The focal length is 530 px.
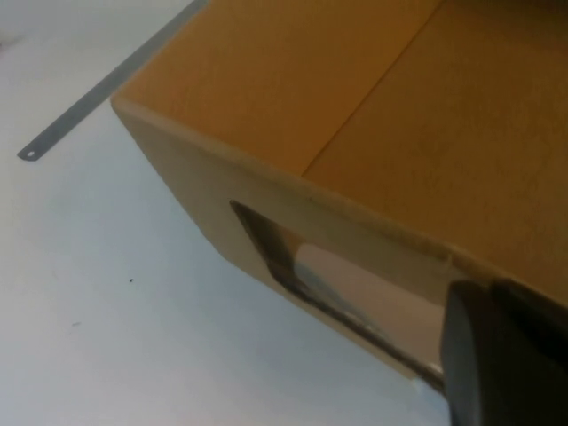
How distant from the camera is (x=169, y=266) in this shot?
0.44 m

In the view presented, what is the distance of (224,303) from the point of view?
41.0 cm

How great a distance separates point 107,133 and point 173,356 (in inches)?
11.49

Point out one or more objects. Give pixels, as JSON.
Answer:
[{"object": "thin metal strip", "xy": [107, 89]}]

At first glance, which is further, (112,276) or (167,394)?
(112,276)

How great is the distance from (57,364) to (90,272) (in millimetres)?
84

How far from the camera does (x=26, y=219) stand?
499 mm

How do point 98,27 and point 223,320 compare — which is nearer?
point 223,320

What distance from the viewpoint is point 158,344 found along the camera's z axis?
39.3 cm

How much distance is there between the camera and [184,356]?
384 millimetres

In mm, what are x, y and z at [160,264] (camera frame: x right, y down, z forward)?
(-96, 33, 444)

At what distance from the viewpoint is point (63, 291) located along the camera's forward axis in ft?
1.43

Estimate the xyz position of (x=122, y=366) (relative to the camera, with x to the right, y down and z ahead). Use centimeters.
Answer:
(-11.0, 10.2, 38.4)

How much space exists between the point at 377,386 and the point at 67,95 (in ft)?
1.62

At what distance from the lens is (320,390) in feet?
1.17

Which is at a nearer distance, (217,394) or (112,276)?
(217,394)

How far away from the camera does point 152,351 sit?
390 millimetres

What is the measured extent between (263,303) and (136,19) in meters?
0.53
